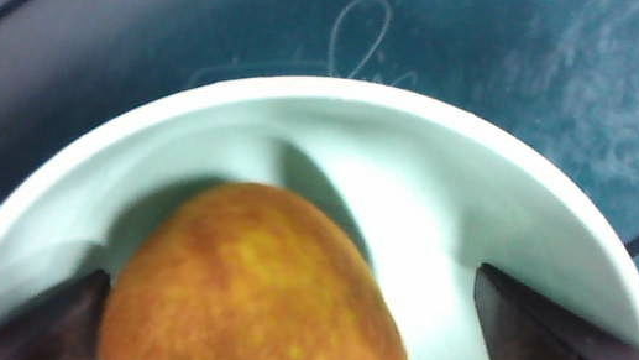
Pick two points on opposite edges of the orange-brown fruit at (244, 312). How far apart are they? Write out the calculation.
Actual size: about 5.8 cm
Opposite edges: (104, 312), (389, 312)
Size in the image = 389 - 104 = 285 px
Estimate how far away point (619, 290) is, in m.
0.097
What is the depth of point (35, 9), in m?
0.151
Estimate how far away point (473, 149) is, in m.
0.114
